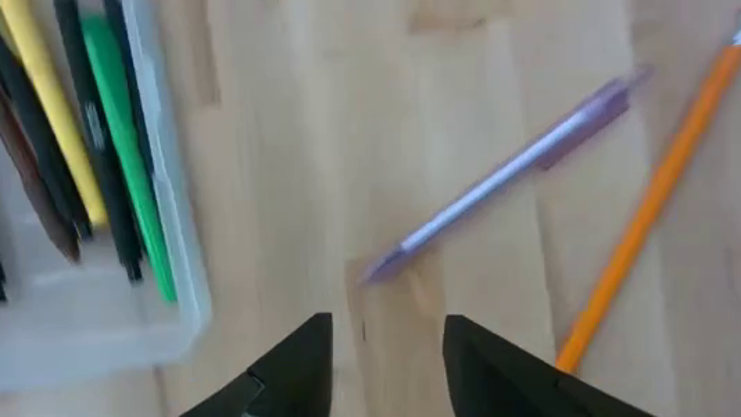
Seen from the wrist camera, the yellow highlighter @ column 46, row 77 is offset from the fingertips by 0.15 m left.
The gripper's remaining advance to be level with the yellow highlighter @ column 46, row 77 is 0.13 m.
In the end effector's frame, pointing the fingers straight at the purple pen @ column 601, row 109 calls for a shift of 0.11 m right and 0.05 m up.
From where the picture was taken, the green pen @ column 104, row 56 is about 0.20 m away.
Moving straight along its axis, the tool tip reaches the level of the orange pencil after 0.12 m.
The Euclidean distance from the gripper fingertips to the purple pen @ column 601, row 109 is 0.17 m.
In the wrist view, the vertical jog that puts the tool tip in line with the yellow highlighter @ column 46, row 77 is 0.06 m up.
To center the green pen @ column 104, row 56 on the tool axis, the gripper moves 0.12 m left and 0.07 m up.
